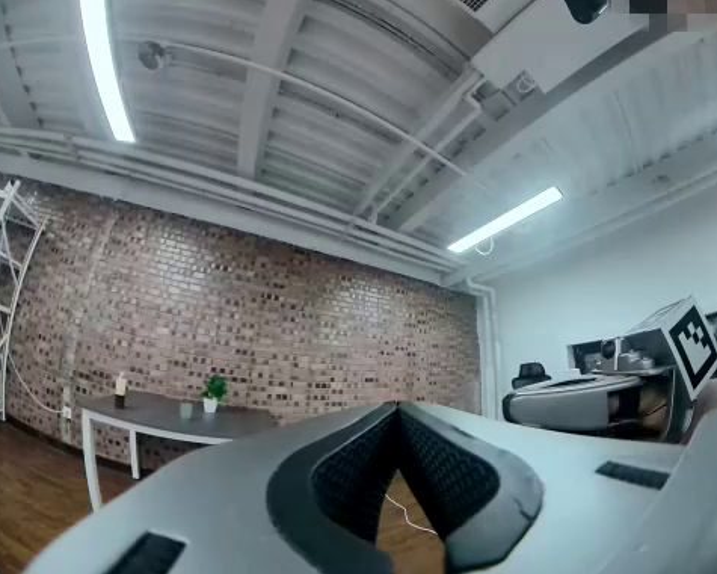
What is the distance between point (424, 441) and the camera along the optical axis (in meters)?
0.077

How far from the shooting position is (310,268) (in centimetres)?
241.6

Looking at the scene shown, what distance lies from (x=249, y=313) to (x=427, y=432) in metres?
2.230

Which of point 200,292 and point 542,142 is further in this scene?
point 200,292

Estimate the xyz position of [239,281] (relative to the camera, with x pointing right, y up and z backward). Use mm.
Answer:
(-1118, 47, -2075)

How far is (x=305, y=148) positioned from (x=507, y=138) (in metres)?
1.670

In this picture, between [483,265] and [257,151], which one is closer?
[257,151]

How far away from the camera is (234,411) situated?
161.6 centimetres

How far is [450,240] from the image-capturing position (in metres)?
2.910

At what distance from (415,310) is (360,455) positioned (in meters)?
2.884

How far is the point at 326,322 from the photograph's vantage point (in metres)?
2.331

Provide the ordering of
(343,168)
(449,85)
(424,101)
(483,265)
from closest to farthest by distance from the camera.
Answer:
(449,85) → (424,101) → (343,168) → (483,265)

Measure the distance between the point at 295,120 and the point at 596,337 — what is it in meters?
3.676

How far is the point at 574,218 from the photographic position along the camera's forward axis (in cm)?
167.6

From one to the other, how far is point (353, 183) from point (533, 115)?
1.702 metres

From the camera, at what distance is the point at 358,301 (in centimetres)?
254.9

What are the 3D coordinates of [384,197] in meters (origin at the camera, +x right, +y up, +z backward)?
(0.243, 0.916, -2.213)

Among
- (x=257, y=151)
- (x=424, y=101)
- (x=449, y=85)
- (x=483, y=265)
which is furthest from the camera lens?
(x=483, y=265)

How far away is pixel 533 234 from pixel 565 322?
1.143 m

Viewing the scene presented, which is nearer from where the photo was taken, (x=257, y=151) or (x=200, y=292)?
(x=257, y=151)

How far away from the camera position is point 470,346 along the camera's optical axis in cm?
311.0

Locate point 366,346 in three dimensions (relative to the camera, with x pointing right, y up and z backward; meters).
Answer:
(0.072, -0.648, -2.435)

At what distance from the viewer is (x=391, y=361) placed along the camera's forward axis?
2.512 m
